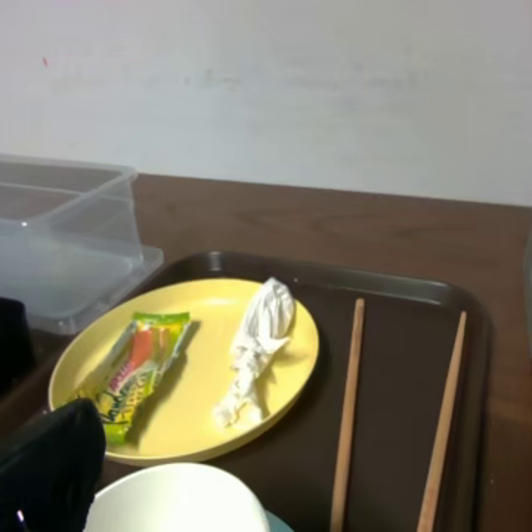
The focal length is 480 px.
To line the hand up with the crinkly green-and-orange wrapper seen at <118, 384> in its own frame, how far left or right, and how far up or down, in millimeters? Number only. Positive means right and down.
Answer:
(-145, 139)
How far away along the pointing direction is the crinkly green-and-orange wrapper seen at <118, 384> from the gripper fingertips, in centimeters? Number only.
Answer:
19
